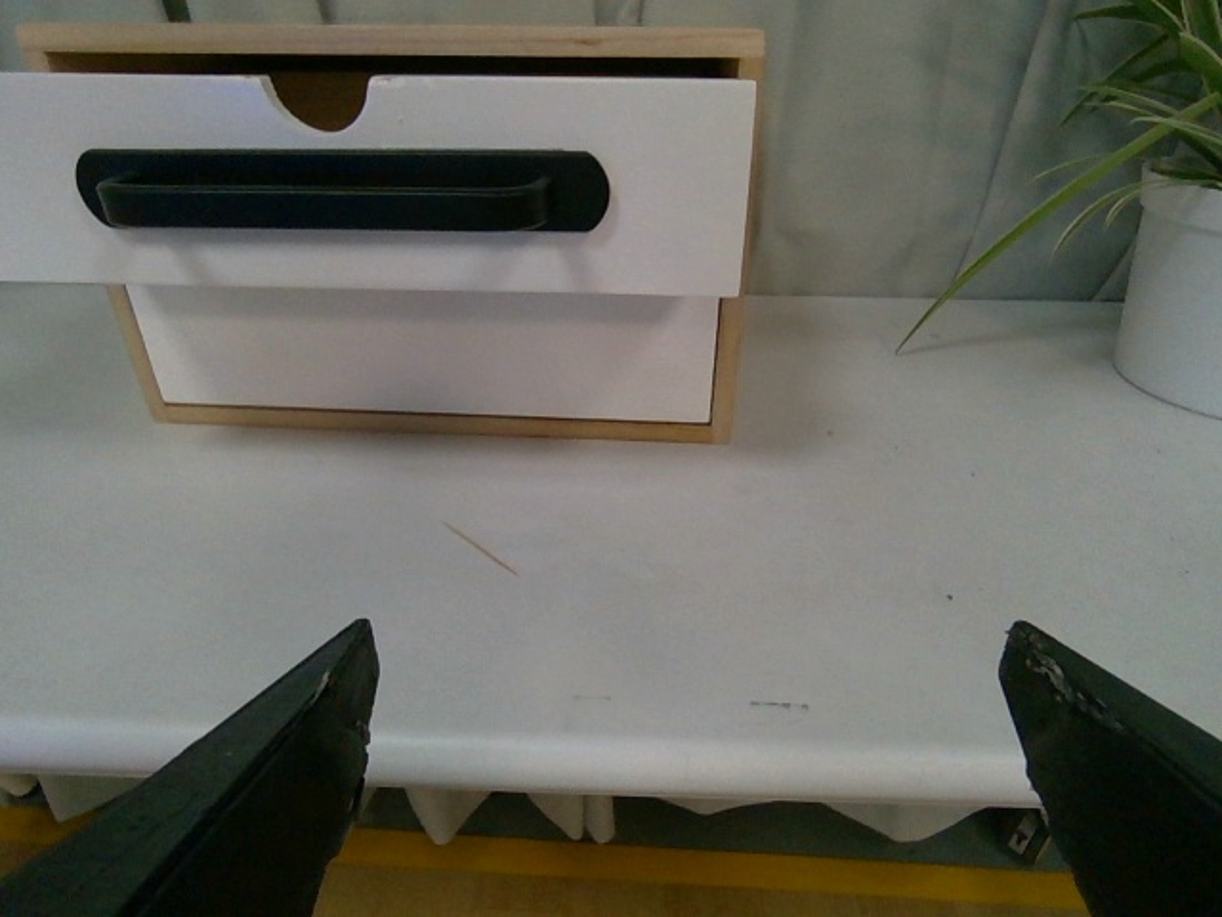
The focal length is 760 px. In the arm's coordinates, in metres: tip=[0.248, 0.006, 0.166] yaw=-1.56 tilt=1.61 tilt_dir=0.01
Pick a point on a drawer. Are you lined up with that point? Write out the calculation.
Drawer: pixel (669, 142)
Spot straight below the gripper: below the image
Error right in the image ~ 0.012 m
Error up in the image ~ 0.219 m
Image right, in the arm's axes = (cos(yaw), sin(yaw)) = (cos(-1.56), sin(-1.56)) = (0.011, -1.000)
Image up, in the arm's axes = (-sin(yaw), cos(yaw)) = (1.000, 0.011)
Move = error right * image right + error up * image up = 0.012 * (0.011, -1.000) + 0.219 * (1.000, 0.011) = (0.219, -0.010) m
New position = tip + move = (0.248, 0.006) + (0.219, -0.010) = (0.467, -0.004) m
Distance to move = sqrt(0.219**2 + (-0.010)**2) = 0.219 m
Lined up (within 0.02 m)? 0.219 >= 0.02, so no
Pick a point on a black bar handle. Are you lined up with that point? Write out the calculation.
Black bar handle: pixel (155, 190)
Spot straight below the gripper: below the image
Error right in the image ~ -0.178 m
Error up in the image ~ 0.217 m
Image right, in the arm's axes = (cos(yaw), sin(yaw)) = (cos(-1.56), sin(-1.56)) = (0.011, -1.000)
Image up, in the arm's axes = (-sin(yaw), cos(yaw)) = (1.000, 0.011)
Move = error right * image right + error up * image up = -0.178 * (0.011, -1.000) + 0.217 * (1.000, 0.011) = (0.215, 0.180) m
New position = tip + move = (0.248, 0.006) + (0.215, 0.180) = (0.463, 0.186) m
Distance to move = sqrt(0.215**2 + 0.180**2) = 0.280 m
Lined up (within 0.02 m)? 0.280 >= 0.02, so no
